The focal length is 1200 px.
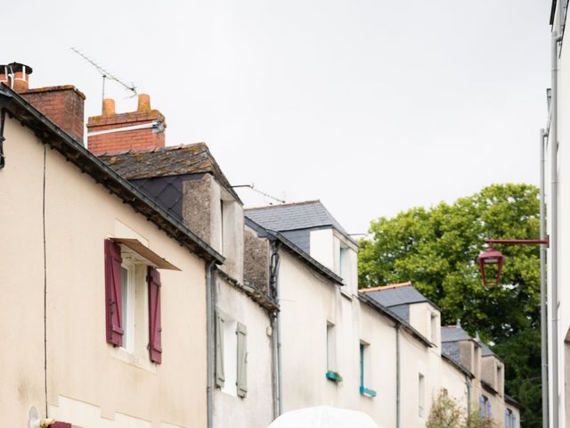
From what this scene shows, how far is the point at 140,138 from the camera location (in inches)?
811

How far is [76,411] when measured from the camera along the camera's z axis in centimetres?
1312

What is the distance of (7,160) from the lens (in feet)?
39.0

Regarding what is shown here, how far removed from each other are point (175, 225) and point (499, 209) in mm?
33297

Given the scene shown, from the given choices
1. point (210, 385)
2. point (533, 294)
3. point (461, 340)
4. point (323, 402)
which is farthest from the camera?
point (533, 294)

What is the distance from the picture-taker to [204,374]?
1773 cm

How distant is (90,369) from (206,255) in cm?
461

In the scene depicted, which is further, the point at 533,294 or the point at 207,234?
the point at 533,294

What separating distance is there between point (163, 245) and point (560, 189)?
5.64 meters

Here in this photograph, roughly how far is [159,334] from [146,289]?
656 mm

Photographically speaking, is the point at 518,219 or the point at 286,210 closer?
the point at 286,210

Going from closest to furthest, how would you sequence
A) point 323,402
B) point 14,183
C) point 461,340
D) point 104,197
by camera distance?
point 14,183, point 104,197, point 323,402, point 461,340

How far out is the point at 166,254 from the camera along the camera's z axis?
16.7 meters

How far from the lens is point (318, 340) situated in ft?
78.6

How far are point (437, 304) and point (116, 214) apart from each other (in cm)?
3374

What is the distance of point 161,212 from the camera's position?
52.3 ft

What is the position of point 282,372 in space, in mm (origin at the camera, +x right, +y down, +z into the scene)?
(-41, 2877, 21906)

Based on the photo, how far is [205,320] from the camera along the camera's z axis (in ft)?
59.1

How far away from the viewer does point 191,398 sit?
676 inches

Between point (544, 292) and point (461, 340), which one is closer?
point (544, 292)

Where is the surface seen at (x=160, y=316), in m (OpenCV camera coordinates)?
(-1.65, 1.37, 16.00)

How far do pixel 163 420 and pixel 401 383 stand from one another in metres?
14.7

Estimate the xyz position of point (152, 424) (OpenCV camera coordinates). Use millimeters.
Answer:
(-1712, 2727, 15586)
